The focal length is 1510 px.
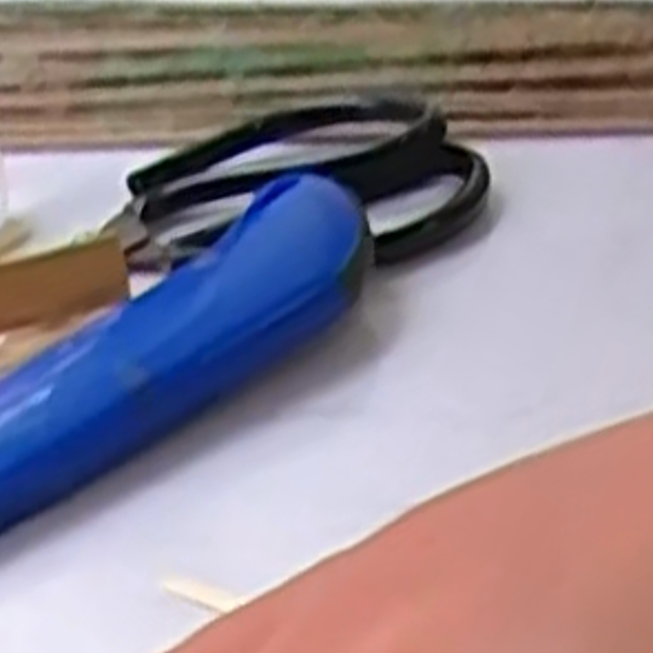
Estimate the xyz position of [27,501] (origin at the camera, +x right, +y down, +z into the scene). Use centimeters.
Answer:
(-5.9, 3.5, 29.7)

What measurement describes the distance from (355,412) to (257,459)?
0.025m

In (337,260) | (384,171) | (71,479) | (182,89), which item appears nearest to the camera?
(71,479)

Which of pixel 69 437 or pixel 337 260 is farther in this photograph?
pixel 337 260

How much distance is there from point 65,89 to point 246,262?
156 millimetres

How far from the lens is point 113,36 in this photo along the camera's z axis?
0.471 m

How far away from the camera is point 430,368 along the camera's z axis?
13.35 inches

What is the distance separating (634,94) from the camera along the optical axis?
0.427 metres

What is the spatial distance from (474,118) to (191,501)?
170 millimetres

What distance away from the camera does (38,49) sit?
1.552 feet

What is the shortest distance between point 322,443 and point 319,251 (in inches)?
1.82

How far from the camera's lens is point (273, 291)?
12.93 inches

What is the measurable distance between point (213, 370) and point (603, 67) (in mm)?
175

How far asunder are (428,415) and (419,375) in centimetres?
1.1

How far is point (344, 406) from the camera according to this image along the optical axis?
1.068 ft

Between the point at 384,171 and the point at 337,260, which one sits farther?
the point at 384,171

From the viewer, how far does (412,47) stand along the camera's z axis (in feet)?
1.478

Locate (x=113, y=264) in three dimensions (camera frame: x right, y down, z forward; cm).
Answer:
(-5.2, -1.5, 36.8)

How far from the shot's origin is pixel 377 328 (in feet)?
1.130

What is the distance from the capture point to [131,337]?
1.053ft

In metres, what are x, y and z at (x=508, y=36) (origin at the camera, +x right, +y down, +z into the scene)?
(0.052, -0.084, 0.444)

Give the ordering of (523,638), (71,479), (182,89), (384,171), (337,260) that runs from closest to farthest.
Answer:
(523,638), (71,479), (337,260), (384,171), (182,89)

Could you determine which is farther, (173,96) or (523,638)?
(173,96)
